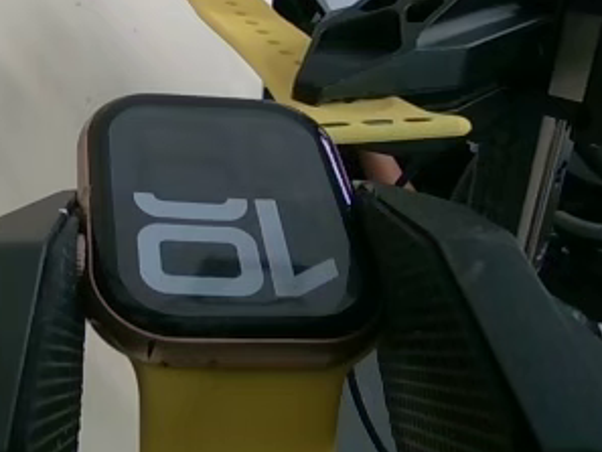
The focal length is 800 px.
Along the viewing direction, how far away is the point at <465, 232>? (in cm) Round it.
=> 8
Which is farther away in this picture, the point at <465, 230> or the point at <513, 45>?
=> point at <513, 45>
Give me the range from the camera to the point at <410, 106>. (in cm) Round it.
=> 13
